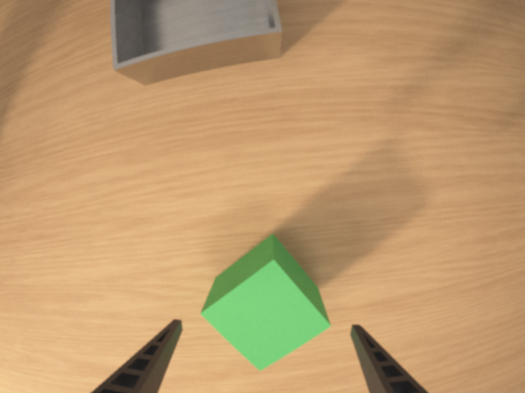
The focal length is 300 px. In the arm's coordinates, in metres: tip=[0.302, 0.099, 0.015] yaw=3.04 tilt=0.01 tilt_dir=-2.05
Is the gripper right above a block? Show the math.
Block: pixel (265, 304)
Going straight down, the gripper lands at: (267, 300)
Error right in the image ≈ -0.001 m
Error up in the image ≈ -0.003 m
Image right, in the arm's axes = (cos(yaw), sin(yaw)) = (cos(3.04), sin(3.04)) = (-0.995, 0.101)
Image up, in the arm's axes = (-sin(yaw), cos(yaw)) = (-0.101, -0.995)
Move = error right * image right + error up * image up = -0.001 * (-0.995, 0.101) + (-0.003) * (-0.101, -0.995) = (0.001, 0.003) m
Goal = tip + move = (0.302, 0.099) + (0.001, 0.003) = (0.303, 0.102) m
Distance to move = sqrt(0.001^2 + 0.003^2) = 0.003 m
Lined up (within 0.02 m)? 0.003 < 0.02, so yes
